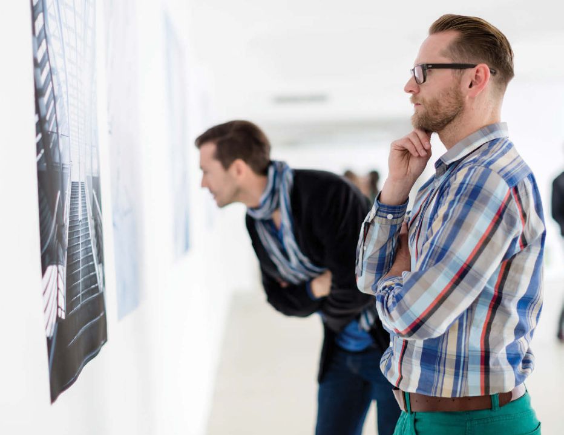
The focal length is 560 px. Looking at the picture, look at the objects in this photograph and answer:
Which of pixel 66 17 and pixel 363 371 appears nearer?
pixel 66 17

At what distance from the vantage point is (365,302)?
1.92m

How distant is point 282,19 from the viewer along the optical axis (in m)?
4.31

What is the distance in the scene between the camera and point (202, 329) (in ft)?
12.9

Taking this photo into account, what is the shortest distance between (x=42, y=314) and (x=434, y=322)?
70 cm

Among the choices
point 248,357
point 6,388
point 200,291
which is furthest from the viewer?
point 248,357

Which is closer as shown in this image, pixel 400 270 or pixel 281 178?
pixel 400 270

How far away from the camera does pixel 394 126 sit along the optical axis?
10.7 metres

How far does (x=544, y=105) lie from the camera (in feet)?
26.5

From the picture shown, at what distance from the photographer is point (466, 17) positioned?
4.06ft

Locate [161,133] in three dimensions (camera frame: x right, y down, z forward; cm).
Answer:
(-52, -36, 240)

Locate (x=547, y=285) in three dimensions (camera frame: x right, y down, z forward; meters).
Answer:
(4.06, 1.05, 8.49)

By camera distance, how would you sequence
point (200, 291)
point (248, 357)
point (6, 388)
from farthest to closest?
1. point (248, 357)
2. point (200, 291)
3. point (6, 388)

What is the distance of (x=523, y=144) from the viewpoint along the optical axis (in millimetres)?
8297

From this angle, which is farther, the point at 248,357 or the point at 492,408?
the point at 248,357

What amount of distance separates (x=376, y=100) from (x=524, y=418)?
8.10 metres

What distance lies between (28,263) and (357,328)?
1.35 m

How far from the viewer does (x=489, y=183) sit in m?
1.04

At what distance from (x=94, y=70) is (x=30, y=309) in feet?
2.18

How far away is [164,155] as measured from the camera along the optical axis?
2.45 metres

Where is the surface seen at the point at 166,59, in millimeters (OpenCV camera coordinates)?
(-528, -724, 2545)

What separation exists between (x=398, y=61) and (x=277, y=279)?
15.6 ft

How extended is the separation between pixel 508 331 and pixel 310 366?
4011 millimetres
